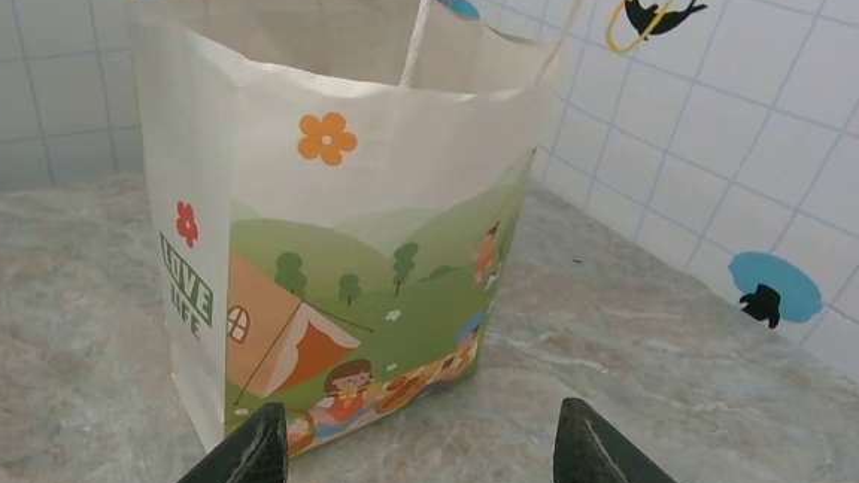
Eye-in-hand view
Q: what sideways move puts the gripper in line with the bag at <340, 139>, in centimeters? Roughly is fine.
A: 3cm left
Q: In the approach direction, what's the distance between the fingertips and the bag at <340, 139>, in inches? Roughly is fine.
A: 7in
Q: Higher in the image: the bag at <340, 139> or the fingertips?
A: the bag at <340, 139>
